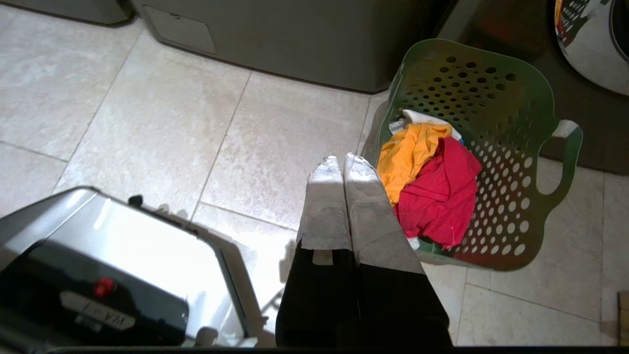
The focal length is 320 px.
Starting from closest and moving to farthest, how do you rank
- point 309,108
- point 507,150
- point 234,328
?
point 234,328, point 507,150, point 309,108

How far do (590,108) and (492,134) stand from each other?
0.186 metres

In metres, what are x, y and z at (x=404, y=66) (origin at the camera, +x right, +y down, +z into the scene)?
(0.164, -0.203, 0.587)

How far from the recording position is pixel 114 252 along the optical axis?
478 millimetres

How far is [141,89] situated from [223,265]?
598 mm

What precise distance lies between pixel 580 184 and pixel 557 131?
18.71 inches

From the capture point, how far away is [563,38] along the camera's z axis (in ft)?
1.689

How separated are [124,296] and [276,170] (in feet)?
1.403

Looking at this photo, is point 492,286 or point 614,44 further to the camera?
point 492,286

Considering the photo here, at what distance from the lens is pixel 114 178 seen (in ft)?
2.521

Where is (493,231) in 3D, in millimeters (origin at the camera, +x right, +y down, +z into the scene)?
(335, 103, 595)

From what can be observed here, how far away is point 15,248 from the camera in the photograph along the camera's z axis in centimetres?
47.0

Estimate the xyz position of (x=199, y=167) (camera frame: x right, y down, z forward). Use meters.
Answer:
(-0.287, -0.023, 0.789)

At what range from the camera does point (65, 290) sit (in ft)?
1.513

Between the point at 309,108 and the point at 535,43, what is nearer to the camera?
the point at 535,43

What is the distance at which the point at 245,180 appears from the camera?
78.7 centimetres

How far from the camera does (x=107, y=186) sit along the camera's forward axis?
762 millimetres

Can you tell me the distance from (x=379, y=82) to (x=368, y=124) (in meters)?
0.112

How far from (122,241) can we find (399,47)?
2.141 feet

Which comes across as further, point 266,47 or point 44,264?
point 266,47

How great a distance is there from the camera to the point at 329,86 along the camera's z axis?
881 mm

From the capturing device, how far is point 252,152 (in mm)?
810

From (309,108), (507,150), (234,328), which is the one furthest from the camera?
(309,108)
